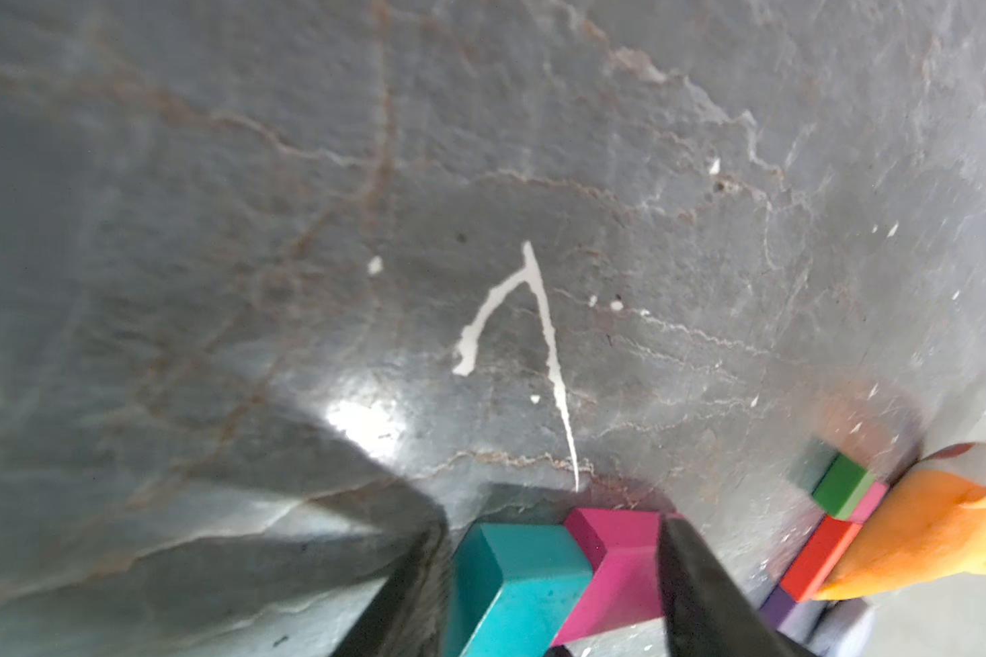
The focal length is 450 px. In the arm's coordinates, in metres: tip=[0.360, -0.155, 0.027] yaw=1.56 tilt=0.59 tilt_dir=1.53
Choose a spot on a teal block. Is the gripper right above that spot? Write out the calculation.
Teal block: pixel (518, 599)
Spot straight below the gripper: (543, 538)
Gap right in the picture: about -0.010 m
Gap up in the picture: about -0.004 m
Picture right, in the arm's axes = (cos(yaw), sin(yaw)) = (cos(1.56), sin(1.56)) = (0.011, 1.000)
Picture up, in the arm's axes = (-sin(yaw), cos(yaw)) = (-1.000, 0.011)
Move = gap right * picture right + gap up * picture up = -0.010 * (0.011, 1.000) + (-0.004) * (-1.000, 0.011) = (0.004, -0.010) m
New position = tip + move = (0.360, -0.155) + (0.004, -0.010) = (0.364, -0.165) m
Distance to move = sqrt(0.004^2 + (-0.010)^2) = 0.011 m
Lined up (within 0.02 m)? 0.011 < 0.02, so yes
